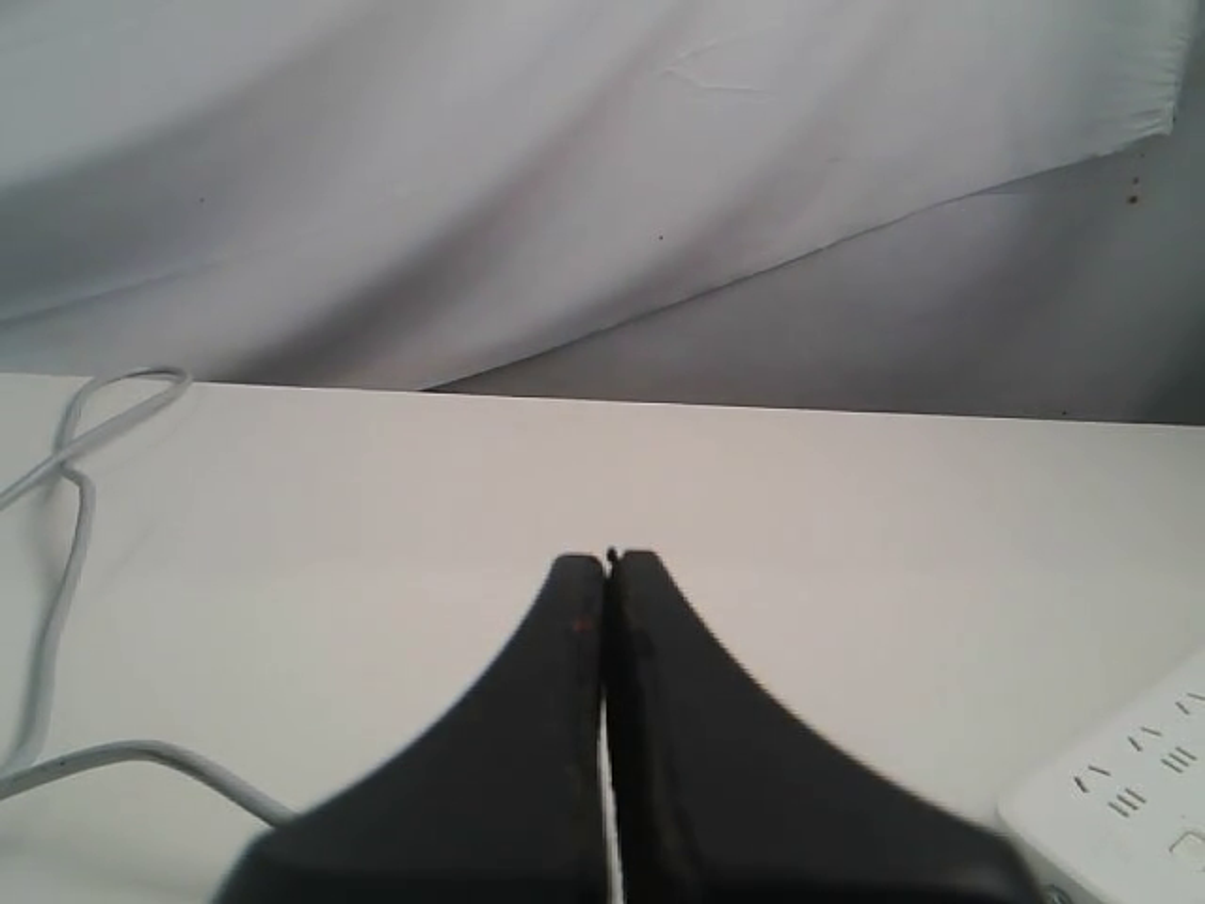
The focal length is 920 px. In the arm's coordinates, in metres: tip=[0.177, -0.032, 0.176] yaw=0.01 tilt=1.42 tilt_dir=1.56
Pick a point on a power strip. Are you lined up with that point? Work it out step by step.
Power strip: at (1128, 816)
Going straight down, the gripper lands: below the image
Gap right in the image ≈ 0.217 m
Gap up in the image ≈ 0.142 m
Image right, in the arm's axes = (cos(yaw), sin(yaw)) = (cos(0.01), sin(0.01)) = (1.000, 0.010)
Image up, in the arm's axes = (-sin(yaw), cos(yaw)) = (-0.010, 1.000)
Move = gap right × image right + gap up × image up = 0.217 × (1.000, 0.010) + 0.142 × (-0.010, 1.000) = (0.216, 0.144) m
New position = tip + move = (0.177, -0.032) + (0.216, 0.144) = (0.393, 0.112) m
Length of the move = √(0.216² + 0.144²) = 0.260 m
Lined up (within 0.02 m)? 0.260 ≥ 0.02, so no
